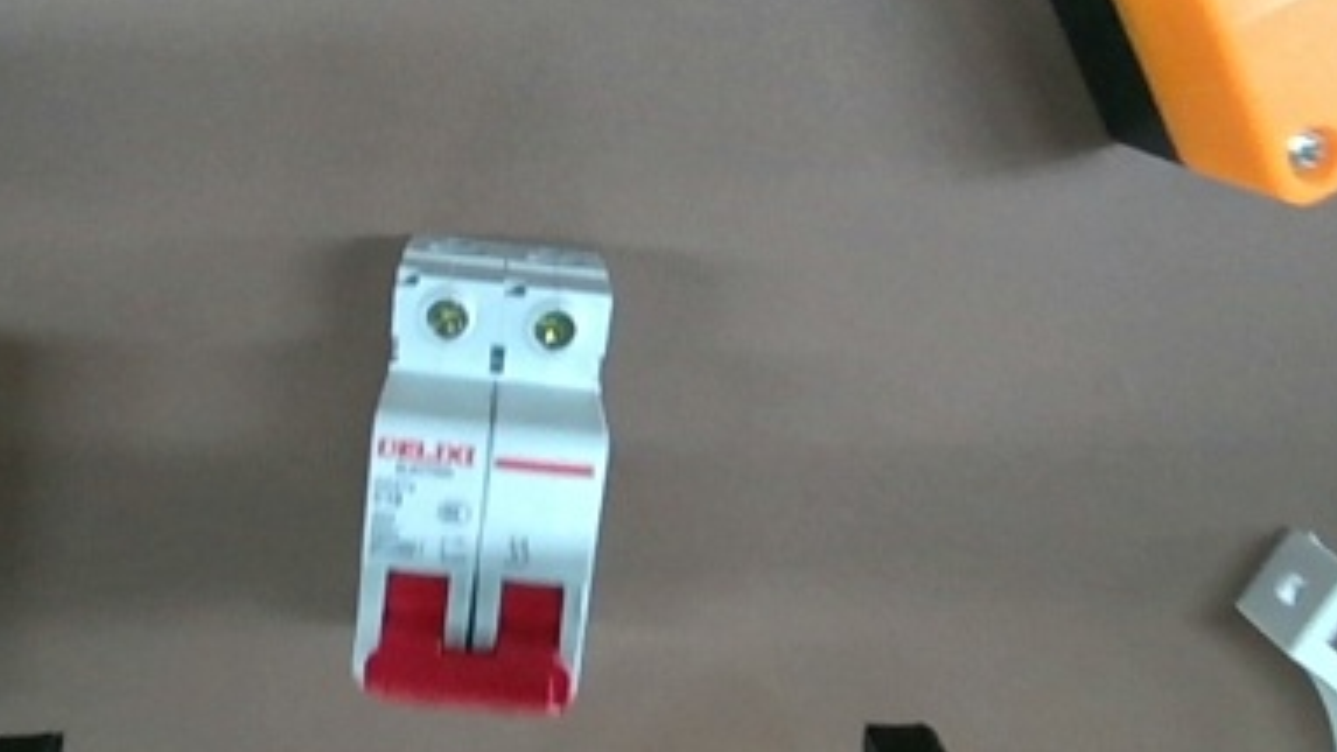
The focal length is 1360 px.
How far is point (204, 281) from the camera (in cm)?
26.1
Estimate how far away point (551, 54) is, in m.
0.25
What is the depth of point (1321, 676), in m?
0.27
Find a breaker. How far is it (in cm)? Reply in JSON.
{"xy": [488, 466], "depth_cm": 20.2}
